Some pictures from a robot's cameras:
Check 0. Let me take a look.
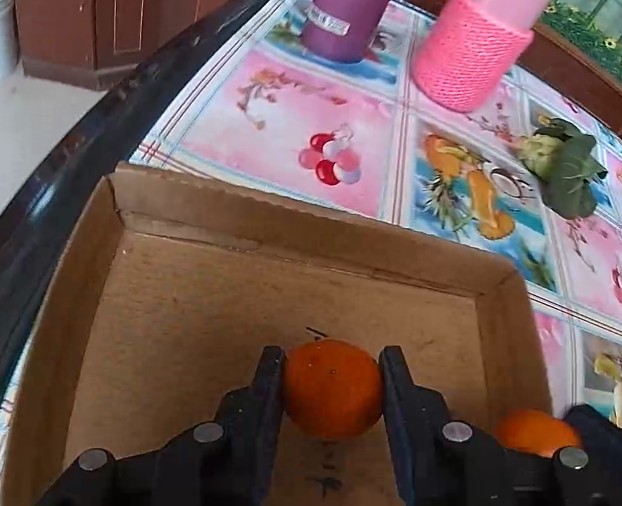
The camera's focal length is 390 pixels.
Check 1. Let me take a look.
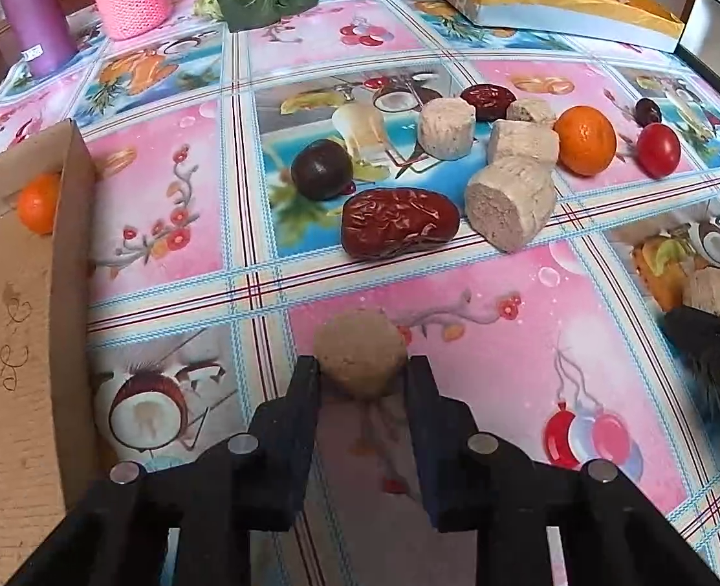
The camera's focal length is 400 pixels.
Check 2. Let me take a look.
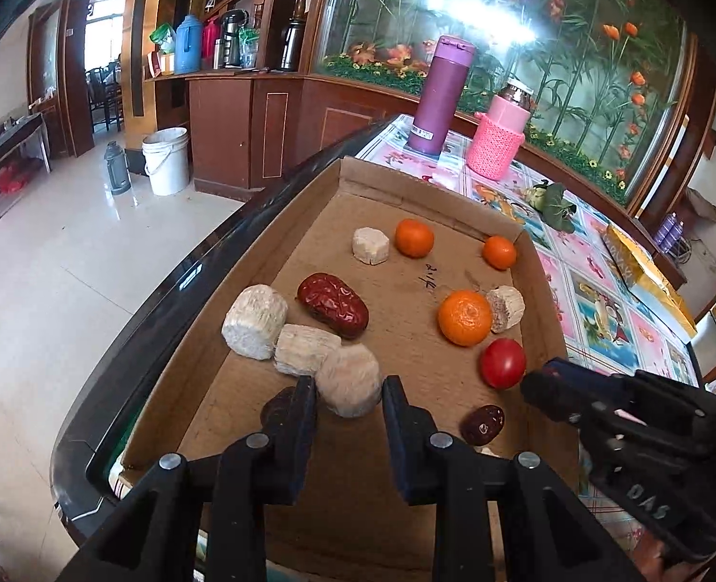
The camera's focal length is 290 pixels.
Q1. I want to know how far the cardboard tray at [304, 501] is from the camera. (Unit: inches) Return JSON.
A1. {"value_in": 4.2}

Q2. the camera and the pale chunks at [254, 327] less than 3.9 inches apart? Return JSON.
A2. {"value": false}

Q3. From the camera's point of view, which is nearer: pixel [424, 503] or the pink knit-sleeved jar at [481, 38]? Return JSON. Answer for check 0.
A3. {"value": "pixel [424, 503]"}

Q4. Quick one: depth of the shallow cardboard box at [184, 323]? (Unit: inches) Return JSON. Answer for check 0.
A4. {"value_in": 6.2}

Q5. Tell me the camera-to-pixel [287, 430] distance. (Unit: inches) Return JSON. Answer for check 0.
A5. {"value_in": 5.7}

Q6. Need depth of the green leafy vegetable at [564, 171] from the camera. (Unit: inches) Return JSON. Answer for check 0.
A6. {"value_in": 10.8}

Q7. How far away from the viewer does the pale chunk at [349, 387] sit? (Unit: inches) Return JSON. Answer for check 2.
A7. {"value_in": 4.4}

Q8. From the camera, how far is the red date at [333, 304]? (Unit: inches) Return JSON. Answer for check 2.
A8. {"value_in": 6.2}

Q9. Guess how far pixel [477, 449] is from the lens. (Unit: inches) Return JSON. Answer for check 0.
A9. {"value_in": 2.7}

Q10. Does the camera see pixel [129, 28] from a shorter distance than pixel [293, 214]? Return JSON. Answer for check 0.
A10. {"value": false}

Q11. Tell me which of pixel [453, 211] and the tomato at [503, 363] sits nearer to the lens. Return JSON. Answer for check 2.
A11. {"value": "tomato at [503, 363]"}

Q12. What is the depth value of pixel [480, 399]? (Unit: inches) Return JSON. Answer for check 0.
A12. {"value_in": 6.7}

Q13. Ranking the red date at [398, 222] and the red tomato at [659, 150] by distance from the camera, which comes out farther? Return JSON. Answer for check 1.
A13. {"value": "red tomato"}

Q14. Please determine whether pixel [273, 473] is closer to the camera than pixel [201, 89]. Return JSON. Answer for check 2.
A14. {"value": true}

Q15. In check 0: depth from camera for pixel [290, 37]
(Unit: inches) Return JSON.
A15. {"value_in": 12.2}

